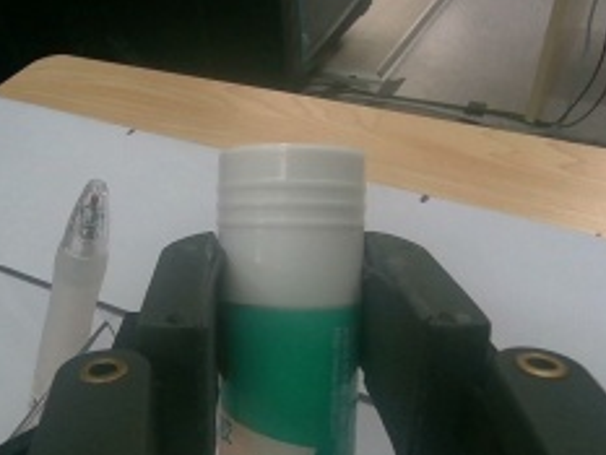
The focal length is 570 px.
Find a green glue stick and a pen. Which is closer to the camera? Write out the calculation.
Green glue stick: pixel (289, 185), depth ≈ 8.6 cm
Pen: pixel (81, 248), depth ≈ 12.1 cm
Compare the depths: 8.6 < 12.1
Answer: green glue stick
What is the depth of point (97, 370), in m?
0.070
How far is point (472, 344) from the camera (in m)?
0.068
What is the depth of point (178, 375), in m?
0.071
